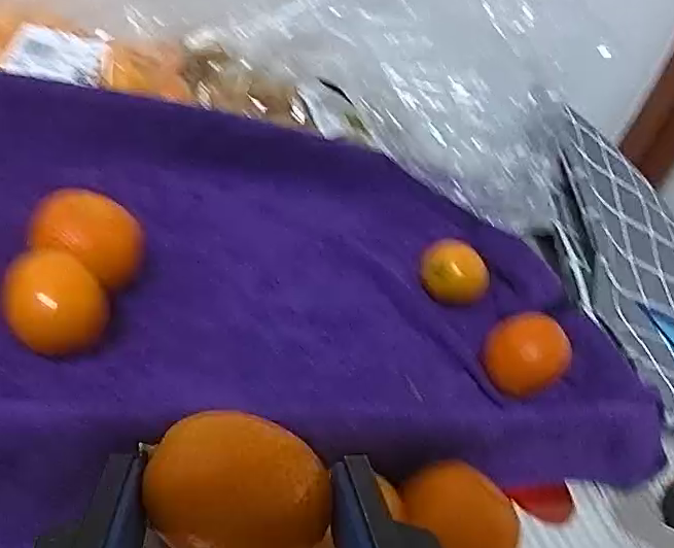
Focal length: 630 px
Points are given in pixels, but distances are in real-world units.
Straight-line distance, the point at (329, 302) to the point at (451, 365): 2.5 inches.
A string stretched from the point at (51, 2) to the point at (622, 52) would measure 23.0 inches.
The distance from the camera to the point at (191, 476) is 4.2 inches.
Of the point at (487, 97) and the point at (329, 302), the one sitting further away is the point at (487, 97).
